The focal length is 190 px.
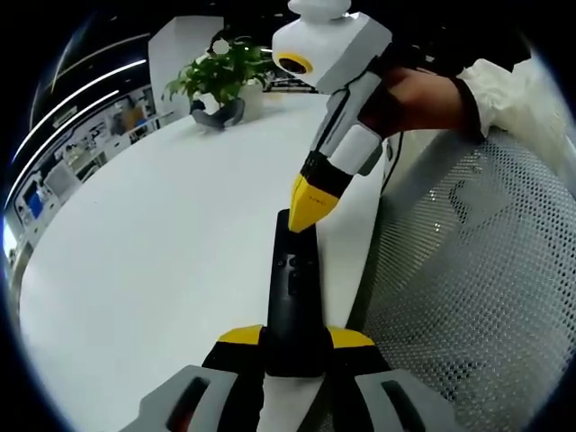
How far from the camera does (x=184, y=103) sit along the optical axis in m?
1.868

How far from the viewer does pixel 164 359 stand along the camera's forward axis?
99 millimetres

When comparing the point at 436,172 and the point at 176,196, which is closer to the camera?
the point at 436,172

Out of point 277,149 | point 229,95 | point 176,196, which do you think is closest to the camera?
point 176,196

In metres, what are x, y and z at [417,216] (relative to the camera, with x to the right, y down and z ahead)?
(0.118, -0.015, 0.161)

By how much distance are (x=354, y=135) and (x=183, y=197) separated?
0.822ft

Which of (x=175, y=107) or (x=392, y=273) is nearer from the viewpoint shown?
(x=392, y=273)

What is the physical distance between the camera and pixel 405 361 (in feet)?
0.298

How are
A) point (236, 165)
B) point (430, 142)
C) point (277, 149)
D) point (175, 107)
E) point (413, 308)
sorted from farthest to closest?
point (175, 107)
point (277, 149)
point (236, 165)
point (430, 142)
point (413, 308)

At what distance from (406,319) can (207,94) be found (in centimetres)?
74.9

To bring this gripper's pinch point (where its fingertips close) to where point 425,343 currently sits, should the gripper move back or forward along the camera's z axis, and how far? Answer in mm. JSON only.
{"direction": "back", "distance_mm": 37}

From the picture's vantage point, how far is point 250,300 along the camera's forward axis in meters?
0.143

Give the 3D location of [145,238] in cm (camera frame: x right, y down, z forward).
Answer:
(-19.8, 1.0, 18.8)

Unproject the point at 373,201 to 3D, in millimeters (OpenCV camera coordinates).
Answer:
(95, -38, 225)

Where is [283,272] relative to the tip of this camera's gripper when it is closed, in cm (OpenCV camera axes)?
(-0.9, -2.0, 1.7)

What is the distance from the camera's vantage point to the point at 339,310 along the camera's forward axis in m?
0.133

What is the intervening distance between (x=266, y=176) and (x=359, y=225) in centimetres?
15.3

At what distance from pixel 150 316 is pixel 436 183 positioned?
0.304m

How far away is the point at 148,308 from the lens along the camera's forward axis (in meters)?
0.128

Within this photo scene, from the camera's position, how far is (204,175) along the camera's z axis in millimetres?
286

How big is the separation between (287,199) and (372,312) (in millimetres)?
159

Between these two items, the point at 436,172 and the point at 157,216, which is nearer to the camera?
the point at 436,172

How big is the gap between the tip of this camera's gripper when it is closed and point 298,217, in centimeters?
6.7

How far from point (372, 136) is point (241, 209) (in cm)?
16.9

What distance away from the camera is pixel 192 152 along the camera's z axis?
1.217 ft

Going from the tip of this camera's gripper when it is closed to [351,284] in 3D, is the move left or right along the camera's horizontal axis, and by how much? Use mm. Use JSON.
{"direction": "right", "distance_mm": 47}

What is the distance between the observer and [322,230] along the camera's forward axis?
0.193m
